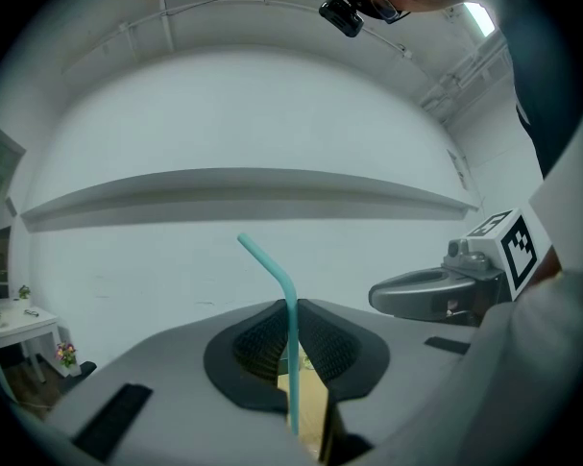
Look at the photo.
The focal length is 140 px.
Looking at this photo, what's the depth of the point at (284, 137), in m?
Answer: Close to 0.564 m.
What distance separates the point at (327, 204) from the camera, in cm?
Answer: The point at (327, 204) sits about 75.3 cm away.
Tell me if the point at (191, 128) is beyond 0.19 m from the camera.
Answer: Yes.
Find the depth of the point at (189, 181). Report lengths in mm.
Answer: The depth is 498 mm.
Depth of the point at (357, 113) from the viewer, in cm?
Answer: About 74.2 cm from the camera.
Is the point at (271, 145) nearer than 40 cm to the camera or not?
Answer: No.
